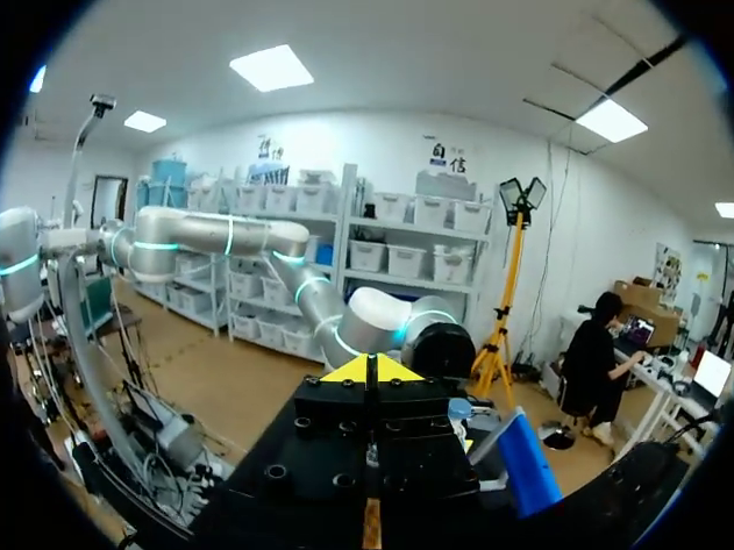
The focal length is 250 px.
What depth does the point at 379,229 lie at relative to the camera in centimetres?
225.8

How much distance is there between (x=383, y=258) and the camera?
201.6 cm

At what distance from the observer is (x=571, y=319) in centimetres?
166.8

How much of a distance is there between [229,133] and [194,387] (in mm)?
3061

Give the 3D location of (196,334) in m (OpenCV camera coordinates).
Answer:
(-1.958, 0.693, 2.257)

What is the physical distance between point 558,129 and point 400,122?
5.607 feet

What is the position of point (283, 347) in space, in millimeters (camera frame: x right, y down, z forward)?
(-799, 690, 2180)

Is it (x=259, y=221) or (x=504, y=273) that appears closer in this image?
(x=259, y=221)

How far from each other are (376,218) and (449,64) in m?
1.415

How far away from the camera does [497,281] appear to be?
219.5 cm

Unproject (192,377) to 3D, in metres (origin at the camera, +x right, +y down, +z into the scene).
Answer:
(-1.492, 0.885, 1.572)

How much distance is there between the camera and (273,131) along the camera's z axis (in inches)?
95.79

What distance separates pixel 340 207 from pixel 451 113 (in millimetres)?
1570

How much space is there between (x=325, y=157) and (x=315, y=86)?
0.794 m

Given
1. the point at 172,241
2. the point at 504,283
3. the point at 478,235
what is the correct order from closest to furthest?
the point at 172,241
the point at 478,235
the point at 504,283

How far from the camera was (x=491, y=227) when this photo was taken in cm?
173.4

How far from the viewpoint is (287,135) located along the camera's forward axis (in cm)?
241.0

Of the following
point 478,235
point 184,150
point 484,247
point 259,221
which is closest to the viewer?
point 259,221

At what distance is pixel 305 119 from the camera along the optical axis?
2.343 metres

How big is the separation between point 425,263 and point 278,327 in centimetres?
144.0

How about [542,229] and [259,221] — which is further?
[542,229]

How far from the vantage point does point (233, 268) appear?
246.6cm

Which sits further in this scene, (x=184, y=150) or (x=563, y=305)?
(x=184, y=150)
